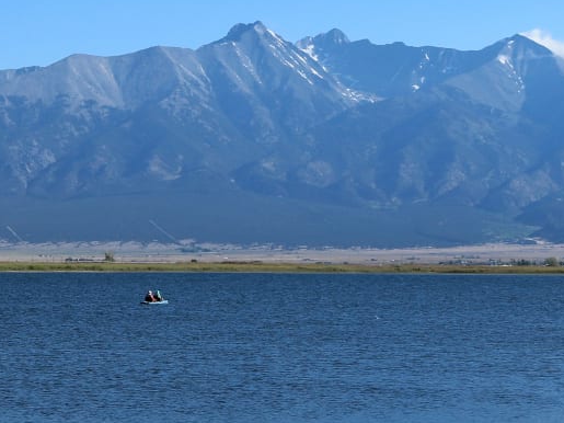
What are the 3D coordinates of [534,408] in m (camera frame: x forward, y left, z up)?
(47.35, -8.23, -6.41)

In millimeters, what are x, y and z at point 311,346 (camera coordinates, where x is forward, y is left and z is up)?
(76359, -1548, -7108)

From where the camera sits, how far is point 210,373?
5918 cm

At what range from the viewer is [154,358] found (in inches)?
2635

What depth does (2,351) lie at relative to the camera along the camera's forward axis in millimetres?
70757

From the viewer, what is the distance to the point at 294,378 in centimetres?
5701

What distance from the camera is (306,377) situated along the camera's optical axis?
57579 millimetres

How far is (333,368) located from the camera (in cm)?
6187

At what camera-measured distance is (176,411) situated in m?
45.2

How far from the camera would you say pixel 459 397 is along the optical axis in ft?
165

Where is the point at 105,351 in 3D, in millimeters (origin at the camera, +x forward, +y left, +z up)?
(71665, 8696, -6893)

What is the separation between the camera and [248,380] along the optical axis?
55.9 metres
